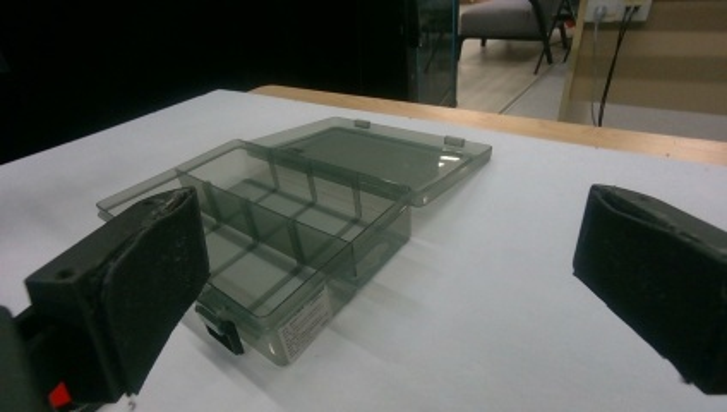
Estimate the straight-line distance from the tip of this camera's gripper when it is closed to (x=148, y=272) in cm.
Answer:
6.7

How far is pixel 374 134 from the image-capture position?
0.421m

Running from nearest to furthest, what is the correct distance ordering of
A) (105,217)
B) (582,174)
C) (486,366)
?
(486,366), (105,217), (582,174)

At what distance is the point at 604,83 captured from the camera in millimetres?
1332

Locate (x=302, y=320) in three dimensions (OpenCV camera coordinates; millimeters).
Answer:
(-30, 58, 187)

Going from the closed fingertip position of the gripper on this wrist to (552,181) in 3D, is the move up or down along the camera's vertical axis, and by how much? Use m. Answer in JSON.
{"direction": "up", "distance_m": 0.027}

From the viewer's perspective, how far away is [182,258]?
75mm

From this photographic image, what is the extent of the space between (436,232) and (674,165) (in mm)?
211

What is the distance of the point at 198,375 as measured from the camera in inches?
7.61

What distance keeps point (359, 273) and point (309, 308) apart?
43 mm

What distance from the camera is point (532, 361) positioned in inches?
7.03

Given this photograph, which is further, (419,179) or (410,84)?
(410,84)

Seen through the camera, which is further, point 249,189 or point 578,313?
point 249,189

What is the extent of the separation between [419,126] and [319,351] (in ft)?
1.022

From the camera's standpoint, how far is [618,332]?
0.609 ft

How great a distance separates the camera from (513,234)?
0.259 meters

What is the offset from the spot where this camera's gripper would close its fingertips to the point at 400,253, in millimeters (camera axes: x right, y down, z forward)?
(17, 26, 144)

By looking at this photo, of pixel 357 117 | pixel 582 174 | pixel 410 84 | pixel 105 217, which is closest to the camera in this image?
pixel 105 217

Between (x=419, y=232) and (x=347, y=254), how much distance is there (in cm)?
8.4

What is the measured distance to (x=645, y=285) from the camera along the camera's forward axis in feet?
0.228

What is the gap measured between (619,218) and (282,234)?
205mm

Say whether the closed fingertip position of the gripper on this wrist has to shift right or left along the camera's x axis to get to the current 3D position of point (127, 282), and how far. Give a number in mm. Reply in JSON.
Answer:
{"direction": "left", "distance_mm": 47}

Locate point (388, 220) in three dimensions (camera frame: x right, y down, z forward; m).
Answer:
(0.015, 0.009, 0.227)

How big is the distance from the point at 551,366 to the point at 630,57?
1454mm

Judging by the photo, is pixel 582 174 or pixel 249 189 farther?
pixel 249 189

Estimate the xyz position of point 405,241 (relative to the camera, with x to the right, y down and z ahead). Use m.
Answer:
(0.030, 0.025, 0.262)

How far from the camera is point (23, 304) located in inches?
10.01
